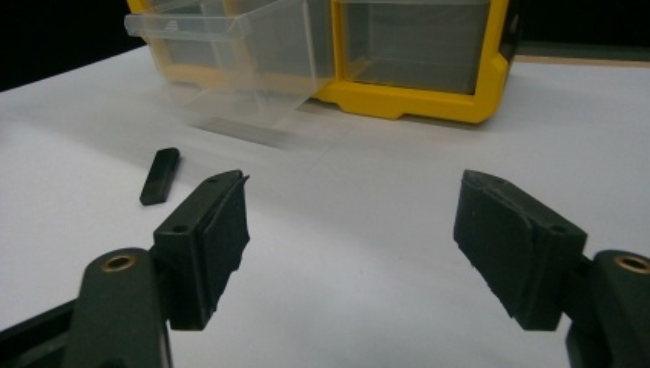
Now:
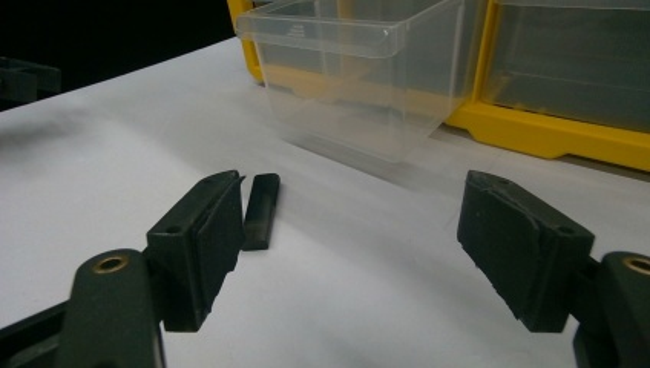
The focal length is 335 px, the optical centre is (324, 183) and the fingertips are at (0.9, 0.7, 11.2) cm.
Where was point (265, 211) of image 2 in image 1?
[163, 174]
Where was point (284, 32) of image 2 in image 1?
[163, 27]
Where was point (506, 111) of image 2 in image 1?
[362, 85]
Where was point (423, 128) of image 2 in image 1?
[294, 103]
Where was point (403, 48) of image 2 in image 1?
[250, 34]
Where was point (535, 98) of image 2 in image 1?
[386, 75]
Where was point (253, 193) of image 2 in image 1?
[154, 163]
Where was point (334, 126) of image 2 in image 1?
[228, 109]
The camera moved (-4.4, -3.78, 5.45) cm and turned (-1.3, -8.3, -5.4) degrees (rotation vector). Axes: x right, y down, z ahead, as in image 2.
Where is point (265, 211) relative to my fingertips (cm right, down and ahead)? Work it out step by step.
Same point in image 1: (163, 174)
Lens distortion: small
Corrected for the turn = (163, 174) rotated by (1.3, 8.3, 5.4) degrees = (221, 155)
Shift in y = 155 − 211 = -56 px
Pixels from centre = 155 − 183 = -28 px
Depth = (focal length × move down − pixels from centre × move ahead) ÷ shift = (335 × (-3.78) − (-28) × 5.45) ÷ (-56) = (-1266.3 − (-152.6)) ÷ (-56) = -1113.7 ÷ (-56) = 19.9 cm
Right of the camera = (x − centre x) × depth ÷ focal length = (265 − 324) × 19.9 ÷ 335 = -3.5 cm
Down from the camera = (y − centre y) × depth ÷ focal length = (211 − 183) × 19.9 ÷ 335 = 1.7 cm
Offset = (right, down, depth) − fingertips = (-3.5, 1.7, 19.9) − (0.9, 0.7, 11.2) = (-4.4, 1.0, 8.7) cm
Would the fingertips close on that exact spot? no
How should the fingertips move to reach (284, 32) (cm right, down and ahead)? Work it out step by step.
Same point in image 1: (163, 27)
Lens distortion: small
Corrected for the turn = (163, 27) rotated by (1.3, 8.3, 5.4) degrees = (232, 15)
Shift in x = 232 − 284 = -52 px
Pixels from centre = 232 − 324 = -92 px
Depth = (focal length × move right − pixels from centre × move ahead) ÷ shift = (335 × (-4.4) − (-92) × 5.45) ÷ (-52) = (-1474 − (-501.4)) ÷ (-52) = -972.6 ÷ (-52) = 18.7 cm
Right of the camera = (x − centre x) × depth ÷ focal length = (284 − 324) × 18.7 ÷ 335 = -2.2 cm
Down from the camera = (y − centre y) × depth ÷ focal length = (32 − 183) × 18.7 ÷ 335 = -8.4 cm
Offset = (right, down, depth) − fingertips = (-2.2, -8.4, 18.7) − (0.9, 0.7, 11.2) = (-3.1, -9.1, 7.5) cm
Would the fingertips close on that exact spot? no
